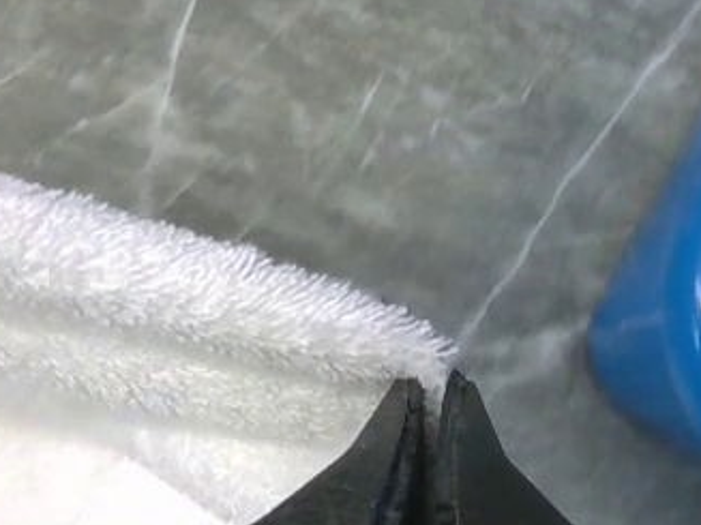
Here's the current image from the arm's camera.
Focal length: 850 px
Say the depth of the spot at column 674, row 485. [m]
0.288m.
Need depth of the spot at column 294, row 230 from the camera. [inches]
Estimated at 11.1in.
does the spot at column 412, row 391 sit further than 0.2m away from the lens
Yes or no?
No
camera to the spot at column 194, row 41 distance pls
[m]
I'd estimate 0.289m.
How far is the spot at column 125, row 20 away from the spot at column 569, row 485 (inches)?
My estimate is 8.4in.
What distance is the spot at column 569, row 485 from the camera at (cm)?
About 28.2cm.
